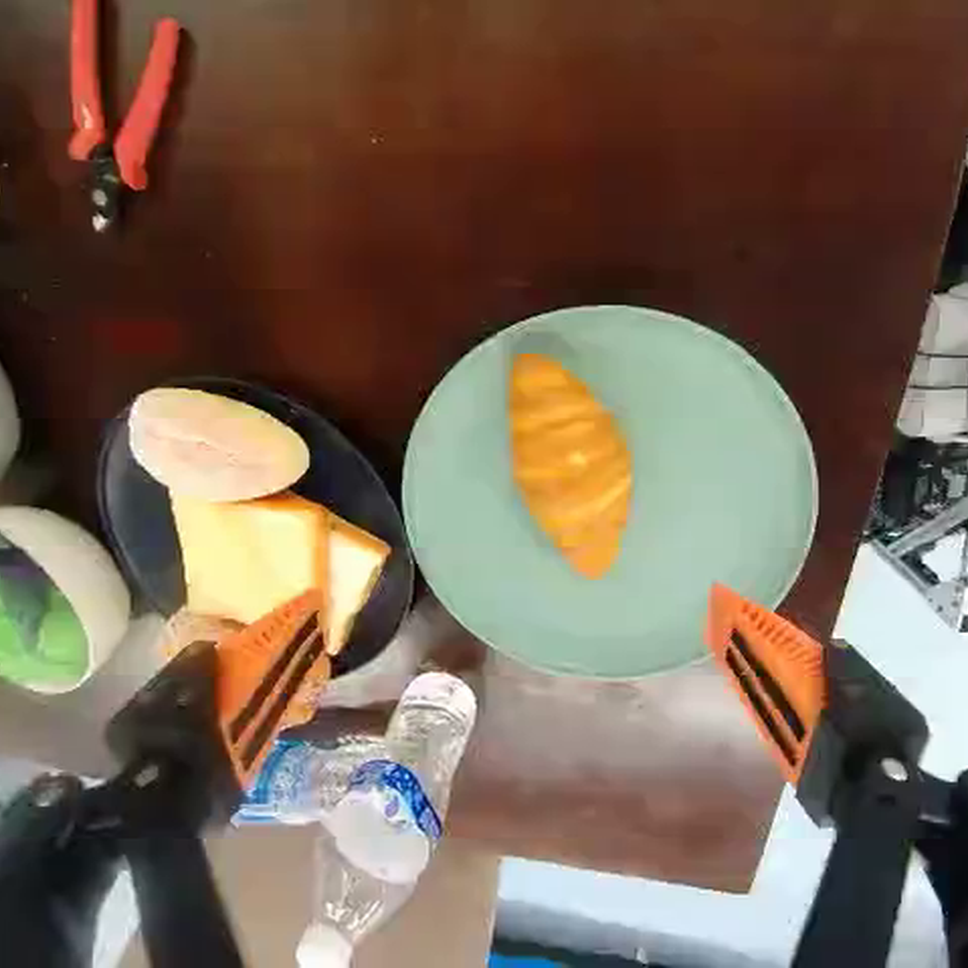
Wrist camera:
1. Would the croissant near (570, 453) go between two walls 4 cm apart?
nope
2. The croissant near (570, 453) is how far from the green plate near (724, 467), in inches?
3.9
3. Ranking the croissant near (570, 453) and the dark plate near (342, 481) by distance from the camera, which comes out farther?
dark plate
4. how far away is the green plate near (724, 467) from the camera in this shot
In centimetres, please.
29.1
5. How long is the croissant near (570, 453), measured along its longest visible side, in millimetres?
126
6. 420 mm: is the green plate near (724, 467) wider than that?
nope
